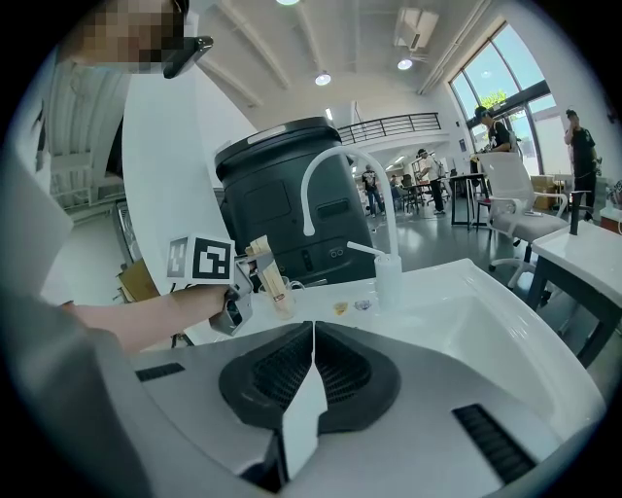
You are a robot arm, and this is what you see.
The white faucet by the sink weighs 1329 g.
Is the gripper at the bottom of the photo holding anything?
No, it doesn't appear to be holding anything.
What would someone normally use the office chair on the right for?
It is used for sitting on, usually at a desk.
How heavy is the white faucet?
1329 g
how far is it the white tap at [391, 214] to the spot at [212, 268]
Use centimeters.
Roughly 29 centimetres.
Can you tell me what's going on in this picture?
A gripper camera looks over a white sink with a curved white faucet, with a person's arm holding a device at the left and several people in a bright, open workspace behind.
